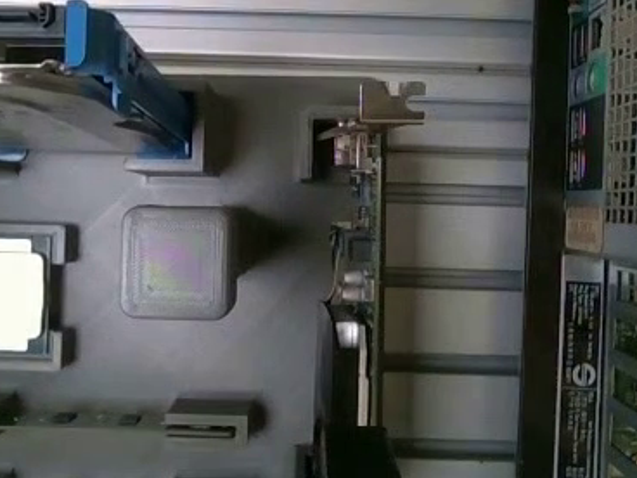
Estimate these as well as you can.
camera range to the spot at (478,167) = 12.6 in
camera range to the spot at (622,471) = 11.3 in
camera range to the spot at (111,425) = 11.6 in
camera range to the spot at (300,432) = 12.5 in
camera range to the spot at (78,14) = 6.0 in
camera range to the spot at (495,243) = 12.6 in
